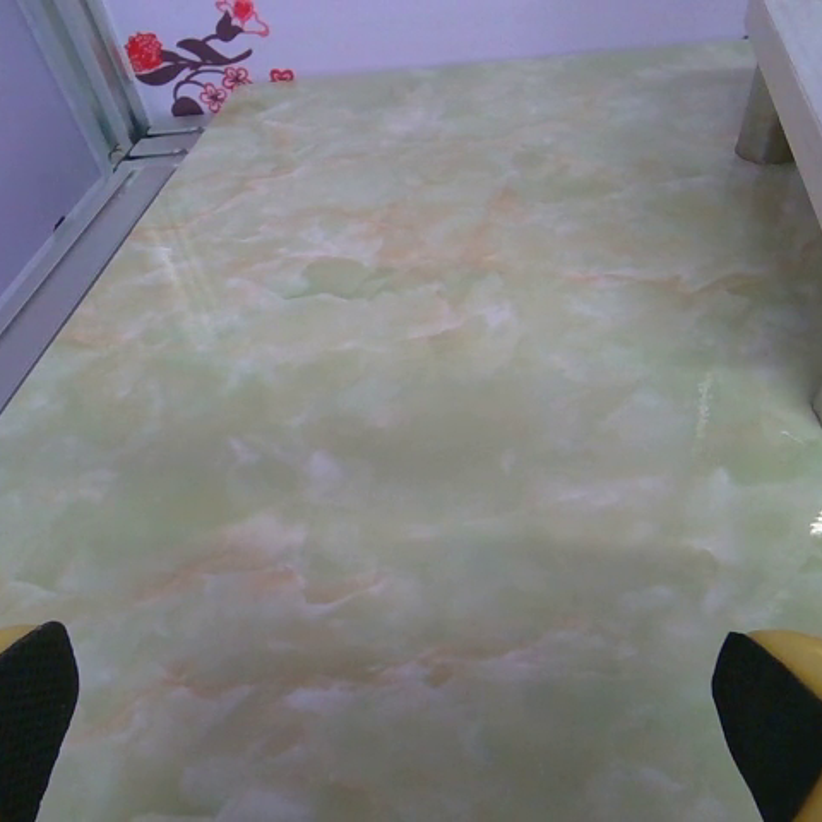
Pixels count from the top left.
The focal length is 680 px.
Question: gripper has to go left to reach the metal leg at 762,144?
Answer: no

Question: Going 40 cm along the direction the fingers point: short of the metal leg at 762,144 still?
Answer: no

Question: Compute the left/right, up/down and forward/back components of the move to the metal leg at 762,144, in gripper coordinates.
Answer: 15.4 cm right, 3.3 cm up, 23.7 cm forward

